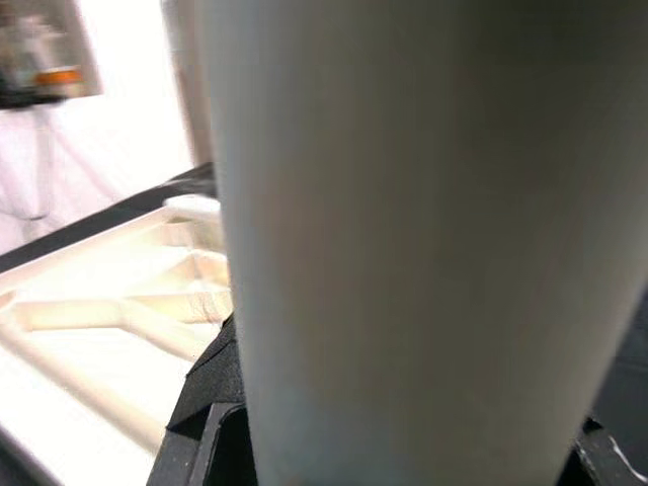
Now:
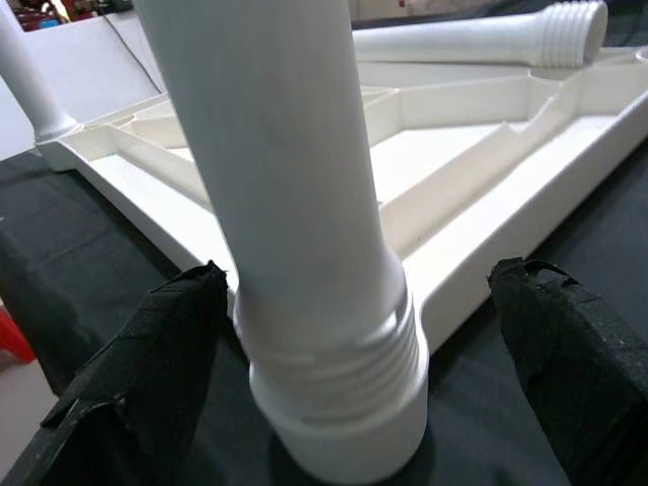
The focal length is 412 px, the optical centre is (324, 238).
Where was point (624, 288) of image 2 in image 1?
out of view
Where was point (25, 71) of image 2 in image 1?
out of view
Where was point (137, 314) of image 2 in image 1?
on the gripper
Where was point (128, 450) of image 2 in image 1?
on the gripper
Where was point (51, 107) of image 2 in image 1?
out of view
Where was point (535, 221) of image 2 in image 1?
out of view
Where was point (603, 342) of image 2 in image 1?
on the gripper
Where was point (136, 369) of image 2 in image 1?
on the gripper
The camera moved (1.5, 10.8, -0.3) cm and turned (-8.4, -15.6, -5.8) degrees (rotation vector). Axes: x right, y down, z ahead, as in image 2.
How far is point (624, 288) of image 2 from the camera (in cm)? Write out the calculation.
In image 1: out of view, so can't triangulate
Depth ≈ 15.5 cm
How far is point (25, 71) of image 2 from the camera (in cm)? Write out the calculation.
In image 1: out of view, so can't triangulate
Depth ≈ 43.1 cm
